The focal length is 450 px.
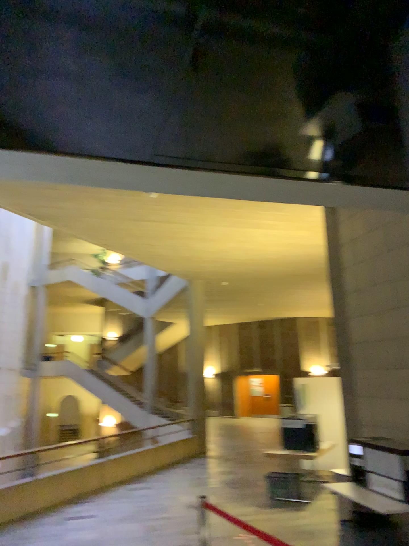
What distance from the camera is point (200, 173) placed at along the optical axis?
2.33m

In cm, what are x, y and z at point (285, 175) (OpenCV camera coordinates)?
(43, -48, 237)

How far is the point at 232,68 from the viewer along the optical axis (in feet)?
5.04

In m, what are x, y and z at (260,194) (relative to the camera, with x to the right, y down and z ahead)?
(0.31, -0.41, 2.52)

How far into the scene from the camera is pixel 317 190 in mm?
2516

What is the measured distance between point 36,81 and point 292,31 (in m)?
0.87

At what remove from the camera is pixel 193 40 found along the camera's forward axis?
4.68ft

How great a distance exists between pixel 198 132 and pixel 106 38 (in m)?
0.65

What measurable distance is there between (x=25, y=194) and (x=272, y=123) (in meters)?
1.41

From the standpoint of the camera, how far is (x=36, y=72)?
1.51m

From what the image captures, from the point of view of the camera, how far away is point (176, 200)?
2592 millimetres

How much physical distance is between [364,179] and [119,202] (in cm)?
136

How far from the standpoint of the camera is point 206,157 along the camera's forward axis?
2.21 metres

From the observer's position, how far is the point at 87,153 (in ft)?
6.84

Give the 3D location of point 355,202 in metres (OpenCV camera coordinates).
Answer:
(0.86, -0.36, 2.55)

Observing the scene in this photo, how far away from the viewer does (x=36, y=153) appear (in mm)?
2082

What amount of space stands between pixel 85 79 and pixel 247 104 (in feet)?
1.97
